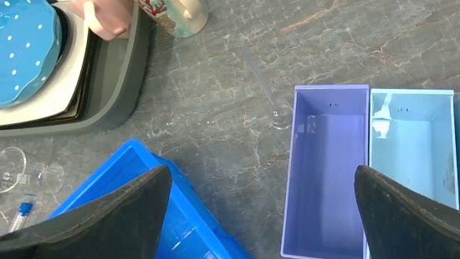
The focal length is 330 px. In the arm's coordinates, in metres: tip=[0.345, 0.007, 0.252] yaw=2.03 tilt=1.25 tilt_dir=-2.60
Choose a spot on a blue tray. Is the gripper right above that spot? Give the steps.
Blue tray: at (411, 120)
Going straight down, the gripper lands at: (316, 220)
Gap right in the image ≈ 0.115 m
Gap up in the image ≈ 0.105 m
Image right, in the arm's axes = (cos(yaw), sin(yaw)) = (cos(2.03), sin(2.03)) = (-0.443, 0.896)
Image up, in the arm's axes = (-sin(yaw), cos(yaw)) = (-0.896, -0.443)
Move = gap right × image right + gap up × image up = 0.115 × (-0.443, 0.896) + 0.105 × (-0.896, -0.443) = (-0.145, 0.057) m
New position = tip + move = (0.345, 0.007) + (-0.145, 0.057) = (0.200, 0.064) m
Length of the move = √((-0.145)² + 0.057²) = 0.156 m
Lined up (within 0.02 m)? 0.156 ≥ 0.02, so no
